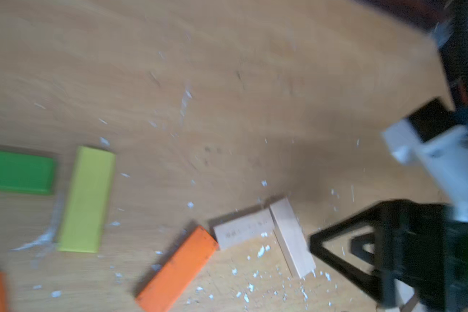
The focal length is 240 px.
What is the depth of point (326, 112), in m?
0.405
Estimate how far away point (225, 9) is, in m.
0.369
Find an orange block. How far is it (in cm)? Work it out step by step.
Position in the image: (177, 271)
Edges: (166, 263), (189, 283)
Size in the image = sqrt((189 - 166)^2 + (283 - 263)^2) = 30 px
Actual size ≈ 2.9 cm
Depth = focal length * actual size / size in the image = 240 * 2.9 / 30 = 23.2 cm
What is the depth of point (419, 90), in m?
0.565
